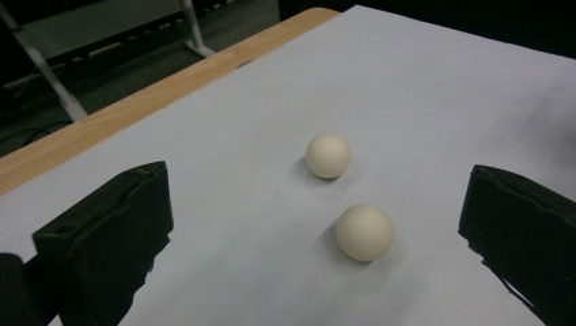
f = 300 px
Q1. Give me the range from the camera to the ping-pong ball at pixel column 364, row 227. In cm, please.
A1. 19.4 centimetres

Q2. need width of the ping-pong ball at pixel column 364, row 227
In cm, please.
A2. 3.8 centimetres

